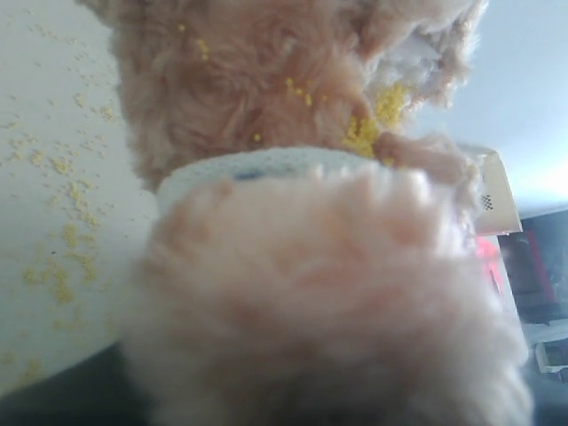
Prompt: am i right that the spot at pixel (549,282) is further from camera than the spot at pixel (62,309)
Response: Yes

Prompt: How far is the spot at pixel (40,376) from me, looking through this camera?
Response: Roughly 205mm

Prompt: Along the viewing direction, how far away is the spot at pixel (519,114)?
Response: Roughly 1095mm

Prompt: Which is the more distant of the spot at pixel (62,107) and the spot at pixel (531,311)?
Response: The spot at pixel (531,311)

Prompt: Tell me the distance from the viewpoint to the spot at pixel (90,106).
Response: Roughly 270mm

